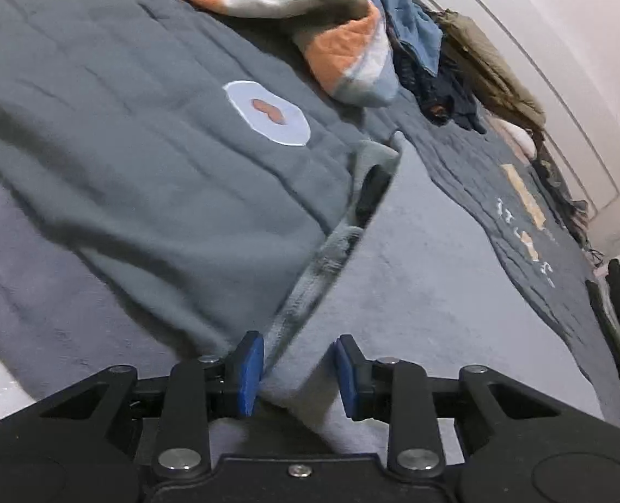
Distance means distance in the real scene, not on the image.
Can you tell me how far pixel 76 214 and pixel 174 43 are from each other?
15.3cm

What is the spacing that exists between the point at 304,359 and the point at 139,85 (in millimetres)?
167

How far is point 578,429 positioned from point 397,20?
67.0 centimetres

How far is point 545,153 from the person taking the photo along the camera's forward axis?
5.429 feet

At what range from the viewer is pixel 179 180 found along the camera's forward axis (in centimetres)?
18.4

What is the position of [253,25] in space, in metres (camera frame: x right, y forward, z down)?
(-0.050, 0.331, -0.207)

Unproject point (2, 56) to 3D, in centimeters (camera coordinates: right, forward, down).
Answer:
(-15.5, 14.4, -9.8)

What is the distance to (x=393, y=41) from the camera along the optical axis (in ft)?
1.91

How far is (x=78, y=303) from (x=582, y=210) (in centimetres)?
215.6

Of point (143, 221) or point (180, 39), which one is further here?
point (180, 39)

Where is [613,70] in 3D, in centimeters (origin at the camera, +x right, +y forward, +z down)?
(146.7, 141.0, -85.7)

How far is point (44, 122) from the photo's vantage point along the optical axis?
0.480 feet

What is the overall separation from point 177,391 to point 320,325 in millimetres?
85

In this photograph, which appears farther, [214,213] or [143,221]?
[214,213]

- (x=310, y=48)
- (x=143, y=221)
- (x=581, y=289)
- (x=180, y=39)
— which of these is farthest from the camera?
(x=581, y=289)

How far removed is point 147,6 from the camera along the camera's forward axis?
0.788 ft

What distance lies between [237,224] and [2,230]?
11.0cm

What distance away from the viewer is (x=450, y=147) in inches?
23.49

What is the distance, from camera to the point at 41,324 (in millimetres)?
129

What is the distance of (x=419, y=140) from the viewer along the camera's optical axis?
0.48m

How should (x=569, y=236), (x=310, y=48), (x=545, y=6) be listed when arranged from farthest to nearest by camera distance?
(x=545, y=6), (x=569, y=236), (x=310, y=48)

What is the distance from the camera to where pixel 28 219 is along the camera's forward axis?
14.1cm
